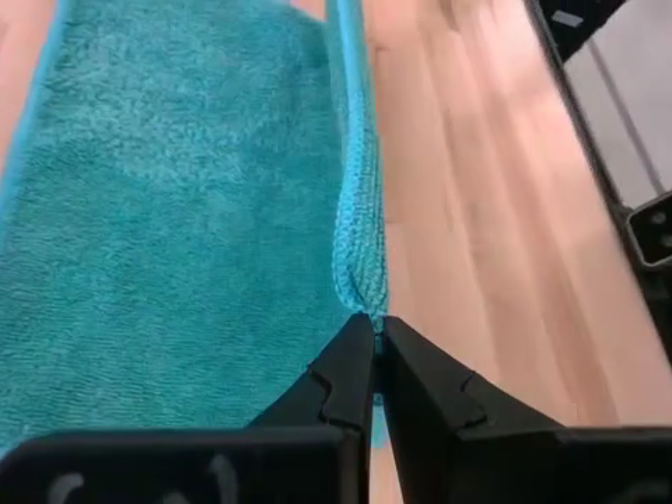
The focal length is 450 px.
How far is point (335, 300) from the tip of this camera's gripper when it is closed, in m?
0.118

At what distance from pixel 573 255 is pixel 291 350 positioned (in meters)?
0.214

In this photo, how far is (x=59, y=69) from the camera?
231 mm

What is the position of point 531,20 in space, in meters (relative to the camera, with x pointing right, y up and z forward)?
(0.193, 0.229, 0.447)

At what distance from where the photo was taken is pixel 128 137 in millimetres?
227

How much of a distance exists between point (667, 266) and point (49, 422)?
362 mm

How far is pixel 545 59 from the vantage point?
42.2 centimetres

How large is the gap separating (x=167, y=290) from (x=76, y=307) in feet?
0.118

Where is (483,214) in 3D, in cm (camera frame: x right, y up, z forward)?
(9.6, 2.4, 29.6)

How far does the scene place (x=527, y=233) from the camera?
0.996ft

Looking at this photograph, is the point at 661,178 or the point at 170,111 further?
the point at 661,178

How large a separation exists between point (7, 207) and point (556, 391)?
28.8 cm

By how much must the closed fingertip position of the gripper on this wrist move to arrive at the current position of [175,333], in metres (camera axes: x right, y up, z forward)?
(-0.078, -0.015, 0.084)

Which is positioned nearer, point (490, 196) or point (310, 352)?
point (310, 352)

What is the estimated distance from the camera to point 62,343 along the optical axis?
177 millimetres

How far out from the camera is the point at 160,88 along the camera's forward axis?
0.246 metres

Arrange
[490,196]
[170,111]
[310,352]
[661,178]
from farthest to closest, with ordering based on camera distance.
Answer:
[661,178] → [490,196] → [170,111] → [310,352]

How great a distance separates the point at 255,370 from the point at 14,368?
9.1 cm

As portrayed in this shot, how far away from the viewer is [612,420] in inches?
10.16

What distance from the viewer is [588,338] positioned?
28.0 centimetres

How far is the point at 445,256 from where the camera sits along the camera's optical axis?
268 mm

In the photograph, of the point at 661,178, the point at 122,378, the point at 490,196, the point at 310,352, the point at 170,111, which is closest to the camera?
the point at 122,378

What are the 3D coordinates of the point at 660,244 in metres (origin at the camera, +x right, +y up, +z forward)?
(0.222, 0.005, 0.309)

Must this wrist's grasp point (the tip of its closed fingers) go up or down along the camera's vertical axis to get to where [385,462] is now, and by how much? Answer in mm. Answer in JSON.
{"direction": "down", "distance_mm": 74}

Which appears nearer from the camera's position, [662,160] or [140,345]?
[140,345]

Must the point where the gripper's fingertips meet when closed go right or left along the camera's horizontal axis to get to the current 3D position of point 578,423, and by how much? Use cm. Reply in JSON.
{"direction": "right", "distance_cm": 12.5}

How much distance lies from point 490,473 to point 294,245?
0.191 metres
